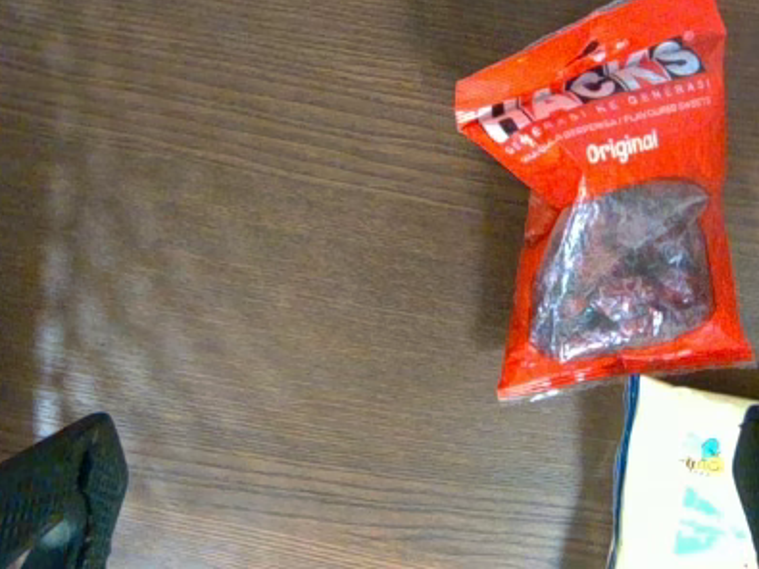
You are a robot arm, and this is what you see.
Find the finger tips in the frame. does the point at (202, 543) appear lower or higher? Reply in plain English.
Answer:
In the frame, the point at (202, 543) appears lower than the finger tips.
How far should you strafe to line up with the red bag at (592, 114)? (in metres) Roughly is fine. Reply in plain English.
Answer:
The off-center distance of the red bag at (592, 114) from the gripper centerline is 0.06m right.
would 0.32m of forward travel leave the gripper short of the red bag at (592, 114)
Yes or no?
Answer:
No
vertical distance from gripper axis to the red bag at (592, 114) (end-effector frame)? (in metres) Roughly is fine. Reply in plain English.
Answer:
In the tool frame, the up-or-down offset from the tool line to the red bag at (592, 114) is 0.01m up.
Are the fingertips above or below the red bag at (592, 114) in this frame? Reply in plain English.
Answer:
In the frame, the fingertips are below the red bag at (592, 114).
